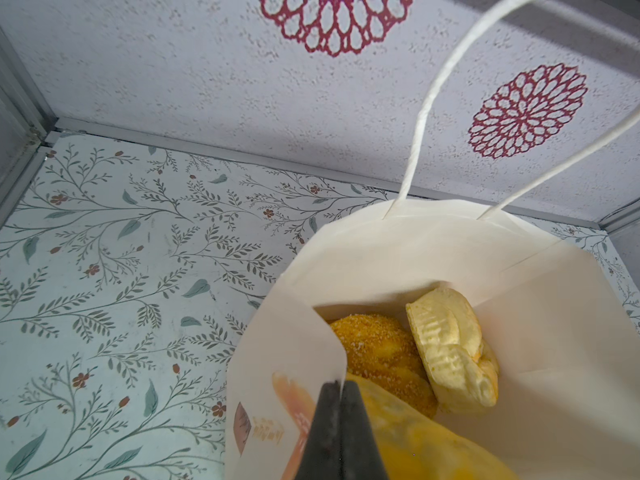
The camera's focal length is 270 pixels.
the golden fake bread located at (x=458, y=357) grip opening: 0.04 m.
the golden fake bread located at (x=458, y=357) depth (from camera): 0.18 m.
